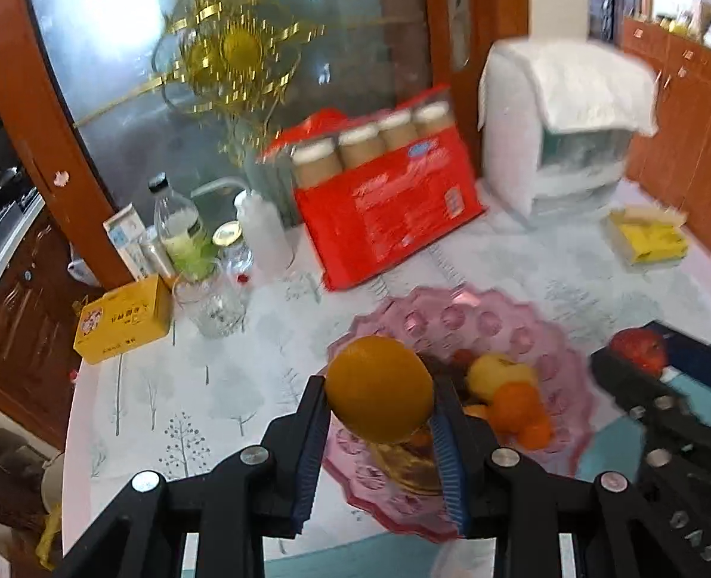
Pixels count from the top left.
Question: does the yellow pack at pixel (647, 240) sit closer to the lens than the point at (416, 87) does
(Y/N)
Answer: Y

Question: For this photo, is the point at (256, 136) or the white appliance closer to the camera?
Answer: white appliance

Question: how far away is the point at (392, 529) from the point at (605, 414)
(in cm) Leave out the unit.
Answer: 27.7

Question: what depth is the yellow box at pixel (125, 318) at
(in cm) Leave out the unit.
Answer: 49.6

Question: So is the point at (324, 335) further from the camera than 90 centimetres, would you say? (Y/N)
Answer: N

